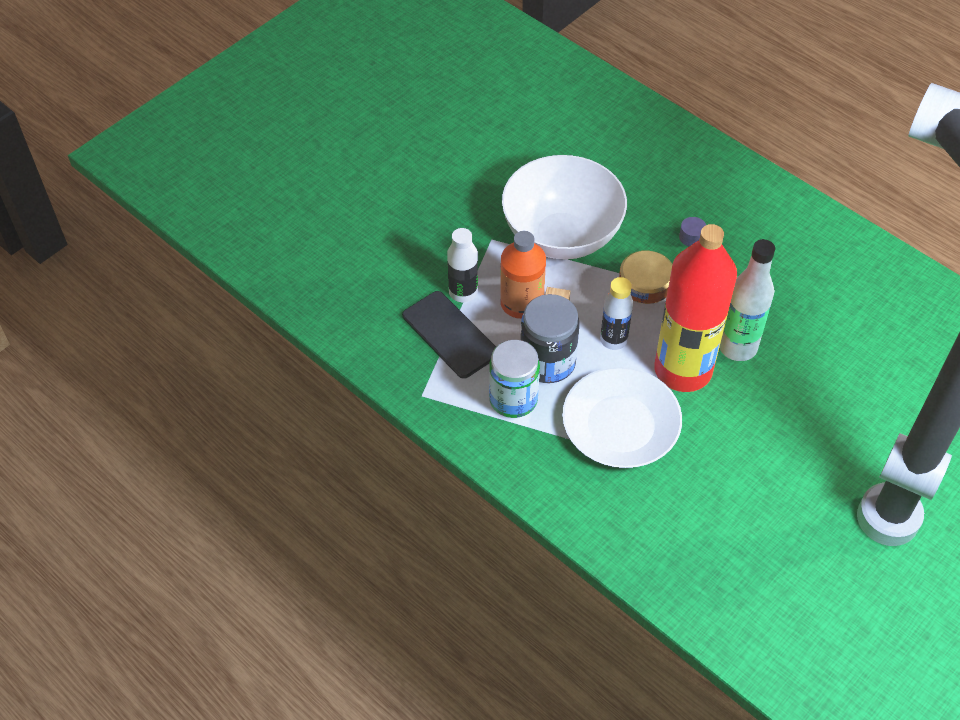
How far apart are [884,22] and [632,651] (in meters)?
1.87

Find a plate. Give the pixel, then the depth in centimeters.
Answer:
(622, 417), 193.9 centimeters

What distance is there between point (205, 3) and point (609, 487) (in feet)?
7.02

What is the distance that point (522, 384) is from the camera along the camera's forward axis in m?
1.87

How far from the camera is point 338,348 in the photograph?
79.42 inches

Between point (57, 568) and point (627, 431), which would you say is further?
point (57, 568)

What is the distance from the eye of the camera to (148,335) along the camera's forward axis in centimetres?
285.3

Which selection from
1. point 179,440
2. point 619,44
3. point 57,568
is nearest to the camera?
point 57,568

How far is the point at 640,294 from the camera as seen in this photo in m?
2.04

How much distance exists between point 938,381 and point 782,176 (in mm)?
733

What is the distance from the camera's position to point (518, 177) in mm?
2126

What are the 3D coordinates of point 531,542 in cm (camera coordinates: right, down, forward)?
(10.0, 35.3, 256.6)

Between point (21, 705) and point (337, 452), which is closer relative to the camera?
point (21, 705)

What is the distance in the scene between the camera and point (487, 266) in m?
2.11

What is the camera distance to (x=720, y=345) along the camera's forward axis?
6.584ft

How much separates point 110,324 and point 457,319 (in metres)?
1.13

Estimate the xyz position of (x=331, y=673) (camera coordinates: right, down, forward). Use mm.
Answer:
(-270, 571, 2416)

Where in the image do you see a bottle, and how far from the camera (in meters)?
(617, 314), 1.940 meters

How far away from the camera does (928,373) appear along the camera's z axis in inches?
78.20
